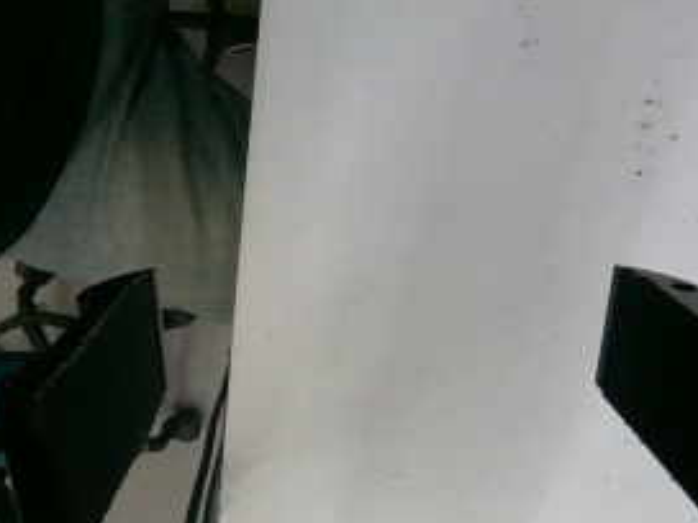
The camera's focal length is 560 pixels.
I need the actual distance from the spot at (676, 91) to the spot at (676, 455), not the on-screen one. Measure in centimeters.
22.6
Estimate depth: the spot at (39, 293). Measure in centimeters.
98.8
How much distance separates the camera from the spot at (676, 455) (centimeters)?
8.7
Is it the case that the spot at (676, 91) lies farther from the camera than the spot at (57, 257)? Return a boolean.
False
